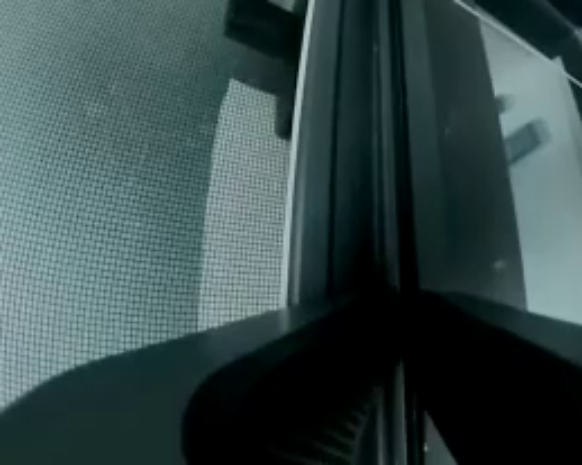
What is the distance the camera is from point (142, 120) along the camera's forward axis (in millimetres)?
167

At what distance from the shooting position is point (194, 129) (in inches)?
6.55

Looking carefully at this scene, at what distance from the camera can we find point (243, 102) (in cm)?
17.2

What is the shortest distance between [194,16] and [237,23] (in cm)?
3.8

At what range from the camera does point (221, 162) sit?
168 mm

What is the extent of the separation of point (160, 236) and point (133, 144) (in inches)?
1.85

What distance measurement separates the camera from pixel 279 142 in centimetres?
17.3

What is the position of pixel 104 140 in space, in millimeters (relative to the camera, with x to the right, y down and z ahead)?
(-91, -39, 159)

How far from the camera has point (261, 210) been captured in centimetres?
17.1

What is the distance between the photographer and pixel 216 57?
0.176 metres

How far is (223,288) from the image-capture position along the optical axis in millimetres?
170

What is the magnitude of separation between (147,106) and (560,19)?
2.749ft

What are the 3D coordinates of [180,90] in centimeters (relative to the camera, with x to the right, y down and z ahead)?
(-5.9, -6.9, 16.8)

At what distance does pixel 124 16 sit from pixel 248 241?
0.141 m

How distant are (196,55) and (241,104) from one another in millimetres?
41

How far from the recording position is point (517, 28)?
53.4 centimetres

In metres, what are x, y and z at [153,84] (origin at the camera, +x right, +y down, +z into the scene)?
(-0.074, -0.072, 0.166)

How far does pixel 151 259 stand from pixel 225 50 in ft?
0.384
